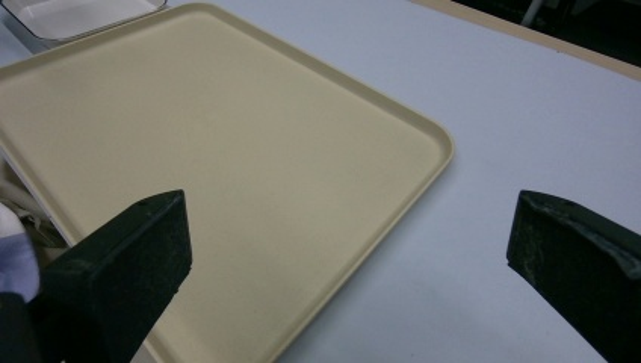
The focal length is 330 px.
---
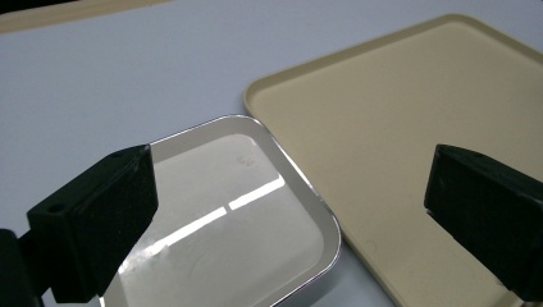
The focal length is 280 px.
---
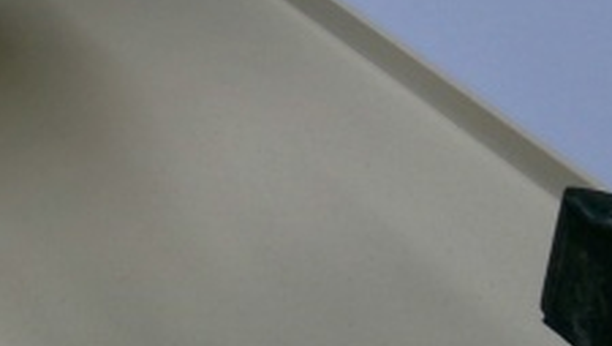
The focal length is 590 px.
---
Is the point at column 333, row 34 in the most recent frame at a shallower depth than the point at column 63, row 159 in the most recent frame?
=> No.
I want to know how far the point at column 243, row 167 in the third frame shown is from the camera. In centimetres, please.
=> Approximately 22.6 cm.
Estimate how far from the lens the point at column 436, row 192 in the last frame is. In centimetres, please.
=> Approximately 23.3 cm.
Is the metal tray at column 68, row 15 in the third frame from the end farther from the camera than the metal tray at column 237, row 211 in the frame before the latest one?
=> Yes.
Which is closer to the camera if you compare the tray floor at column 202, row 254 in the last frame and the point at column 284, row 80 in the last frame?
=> The tray floor at column 202, row 254 in the last frame.
